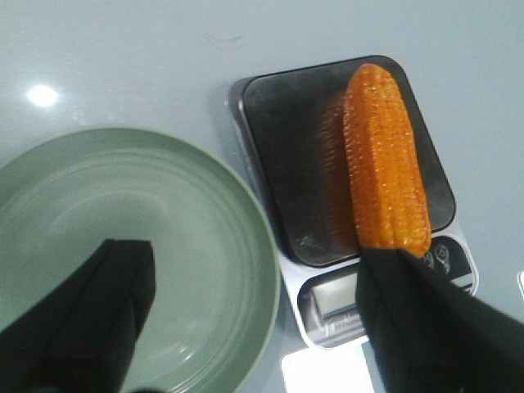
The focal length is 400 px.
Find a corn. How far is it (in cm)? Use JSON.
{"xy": [388, 194], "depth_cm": 24.5}
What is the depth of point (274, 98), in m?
0.283
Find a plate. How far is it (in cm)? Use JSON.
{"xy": [90, 186], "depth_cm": 26.9}
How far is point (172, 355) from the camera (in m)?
0.257
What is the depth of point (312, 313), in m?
0.268
